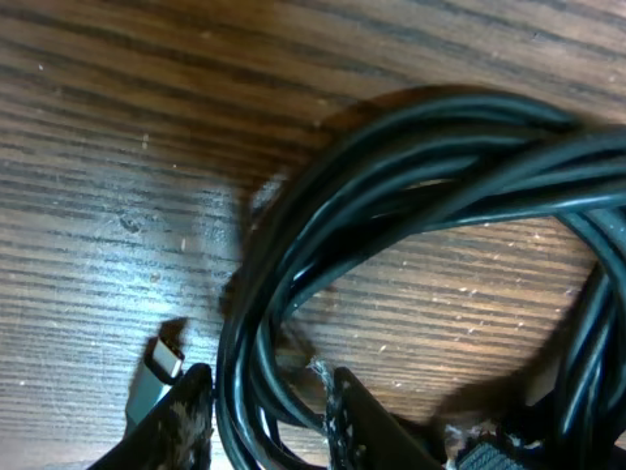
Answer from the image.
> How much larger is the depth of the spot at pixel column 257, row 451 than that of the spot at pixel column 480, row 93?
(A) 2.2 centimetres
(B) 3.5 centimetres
(B)
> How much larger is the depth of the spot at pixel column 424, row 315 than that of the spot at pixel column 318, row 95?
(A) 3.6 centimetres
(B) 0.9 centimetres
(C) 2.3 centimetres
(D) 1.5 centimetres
(A)
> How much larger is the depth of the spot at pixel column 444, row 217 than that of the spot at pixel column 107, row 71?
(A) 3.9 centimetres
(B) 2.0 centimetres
(B)
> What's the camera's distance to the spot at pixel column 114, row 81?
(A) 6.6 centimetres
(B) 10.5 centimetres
(A)
